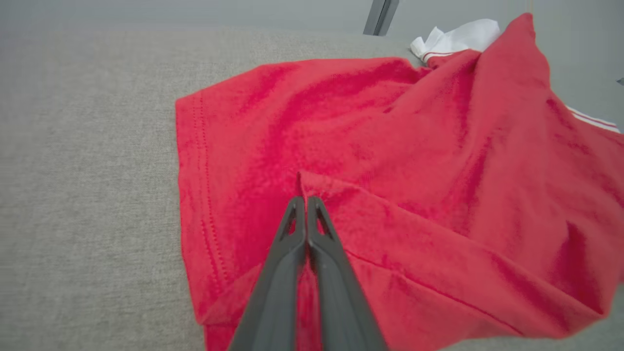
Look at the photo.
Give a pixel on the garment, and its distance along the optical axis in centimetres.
414,161, 16.4 cm
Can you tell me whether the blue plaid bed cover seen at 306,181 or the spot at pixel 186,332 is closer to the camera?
not in view
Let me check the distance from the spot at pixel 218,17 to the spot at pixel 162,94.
42.6 cm
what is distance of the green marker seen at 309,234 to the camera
not in the image
